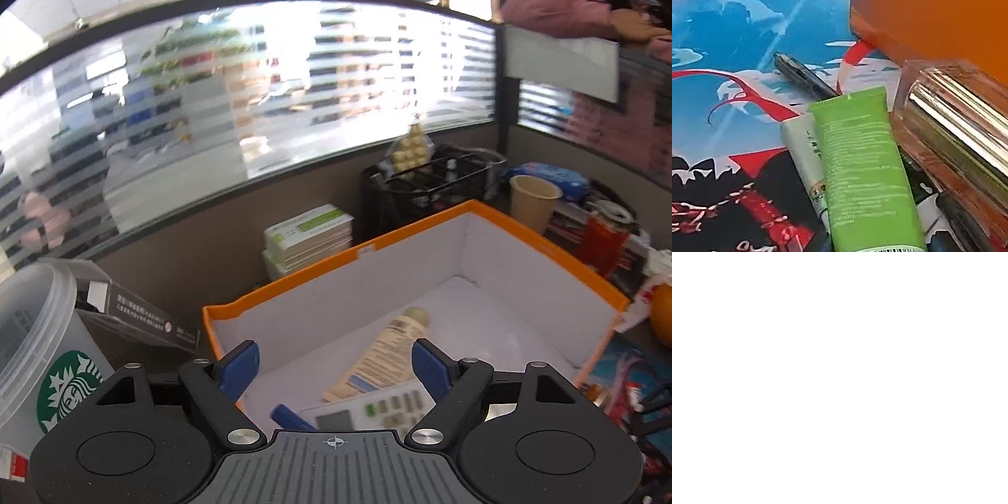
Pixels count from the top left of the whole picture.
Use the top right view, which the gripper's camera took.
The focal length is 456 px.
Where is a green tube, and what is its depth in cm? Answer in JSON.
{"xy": [871, 182], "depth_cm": 14.2}
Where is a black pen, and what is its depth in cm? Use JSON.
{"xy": [805, 75], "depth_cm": 25.7}
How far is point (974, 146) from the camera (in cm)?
16.8
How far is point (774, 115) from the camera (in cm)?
24.8
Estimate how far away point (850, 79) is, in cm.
27.7
